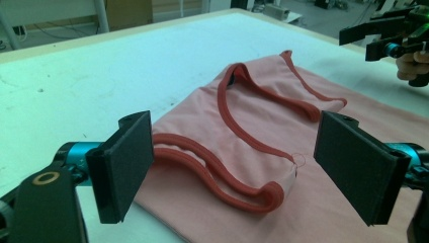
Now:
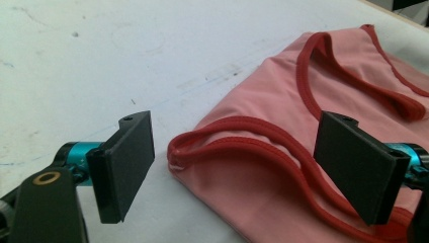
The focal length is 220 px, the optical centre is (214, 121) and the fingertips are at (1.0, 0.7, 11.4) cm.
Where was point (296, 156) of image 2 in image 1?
[203, 158]
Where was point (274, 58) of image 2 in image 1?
[203, 87]
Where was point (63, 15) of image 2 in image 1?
[31, 76]
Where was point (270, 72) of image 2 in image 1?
[193, 99]
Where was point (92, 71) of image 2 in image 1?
[53, 117]
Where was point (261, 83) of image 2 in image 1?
[184, 108]
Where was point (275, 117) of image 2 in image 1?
[186, 131]
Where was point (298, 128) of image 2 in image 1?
[207, 137]
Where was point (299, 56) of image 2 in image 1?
[220, 83]
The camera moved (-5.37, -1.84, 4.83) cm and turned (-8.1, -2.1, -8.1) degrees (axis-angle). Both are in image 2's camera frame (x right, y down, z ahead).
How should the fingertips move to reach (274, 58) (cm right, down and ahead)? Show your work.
Match in image 1: (203, 87)
Lens distortion: small
Without the rotation = (203, 87) rotated by (8.1, 2.1, 8.1) degrees = (218, 54)
Shift in x = 218 − 274 = -56 px
Pixels from centre = 218 − 214 = 4 px
Depth = (focal length × move right − pixels from centre × move ahead) ÷ shift = (220 × (-5.37) − 4 × 4.83) ÷ (-56) = (-1181.4 − 19.32) ÷ (-56) = -1200.72 ÷ (-56) = 21.4 cm
Right of the camera = (x − centre x) × depth ÷ focal length = (274 − 214) × 21.4 ÷ 220 = 5.8 cm
Down from the camera = (y − centre y) × depth ÷ focal length = (58 − 121) × 21.4 ÷ 220 = -6.1 cm
From the fingertips = (right, down, depth) − fingertips = (5.8, -6.1, 21.4) − (1.0, 0.7, 11.4) = (4.8, -6.8, 10.0) cm
If I closed now, would that point be between the fingertips? no
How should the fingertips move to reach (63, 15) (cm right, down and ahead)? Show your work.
Match in image 1: (31, 76)
Lens distortion: small
Without the rotation = (31, 76) rotated by (8.1, 2.1, 8.1) degrees = (46, 19)
Shift in x = 46 − 63 = -17 px
Pixels from centre = 46 − 214 = -168 px
Depth = (focal length × move right − pixels from centre × move ahead) ÷ shift = (220 × (-5.37) − (-168) × 4.83) ÷ (-17) = (-1181.4 − (-811.44)) ÷ (-17) = -369.96 ÷ (-17) = 21.8 cm
Right of the camera ≈ -15.2 cm
Down from the camera ≈ -10.6 cm
From the fingertips = (right, down, depth) − fingertips = (-15.2, -10.6, 21.8) − (1.0, 0.7, 11.4) = (-16.2, -11.3, 10.4) cm
If I closed now, would that point be between the fingertips? no
